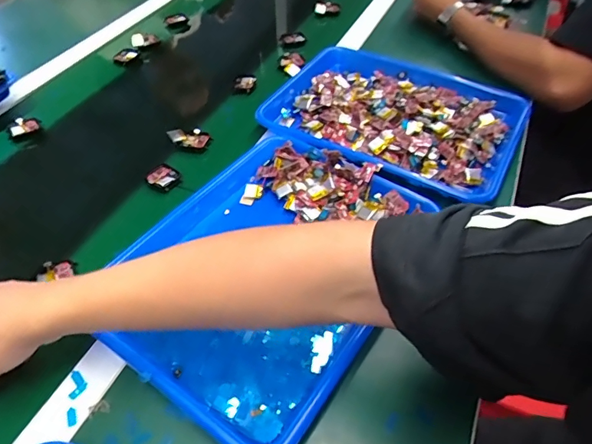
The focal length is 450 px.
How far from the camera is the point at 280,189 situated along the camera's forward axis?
0.534m

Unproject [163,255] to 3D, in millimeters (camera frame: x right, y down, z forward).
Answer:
(-96, 24, 322)

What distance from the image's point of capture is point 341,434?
372 millimetres

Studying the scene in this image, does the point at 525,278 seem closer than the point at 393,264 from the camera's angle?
Yes

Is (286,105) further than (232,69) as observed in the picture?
No

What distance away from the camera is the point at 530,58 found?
2.100ft

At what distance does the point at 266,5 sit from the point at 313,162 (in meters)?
1.073

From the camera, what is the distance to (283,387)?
1.281 feet

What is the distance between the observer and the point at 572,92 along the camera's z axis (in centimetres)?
64.1

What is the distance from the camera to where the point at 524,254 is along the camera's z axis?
25.3 centimetres

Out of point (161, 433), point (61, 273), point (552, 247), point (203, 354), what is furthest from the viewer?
point (61, 273)

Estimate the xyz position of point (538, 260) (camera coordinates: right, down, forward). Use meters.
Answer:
(0.135, 0.021, 0.248)

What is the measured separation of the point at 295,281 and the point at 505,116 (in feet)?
1.549

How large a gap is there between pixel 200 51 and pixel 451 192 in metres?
1.183

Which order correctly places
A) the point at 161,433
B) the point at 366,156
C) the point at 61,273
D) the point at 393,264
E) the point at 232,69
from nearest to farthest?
the point at 393,264, the point at 161,433, the point at 61,273, the point at 366,156, the point at 232,69

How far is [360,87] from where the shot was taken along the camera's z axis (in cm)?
67.6

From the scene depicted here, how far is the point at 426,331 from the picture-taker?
11.30 inches

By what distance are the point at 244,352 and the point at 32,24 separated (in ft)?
3.915

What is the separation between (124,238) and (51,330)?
0.921ft

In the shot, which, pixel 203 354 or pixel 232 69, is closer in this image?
pixel 203 354

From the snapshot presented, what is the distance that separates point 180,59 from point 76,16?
0.328 meters

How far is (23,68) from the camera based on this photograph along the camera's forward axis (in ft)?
4.169

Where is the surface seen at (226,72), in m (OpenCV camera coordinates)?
(-0.235, -0.501, 1.500)
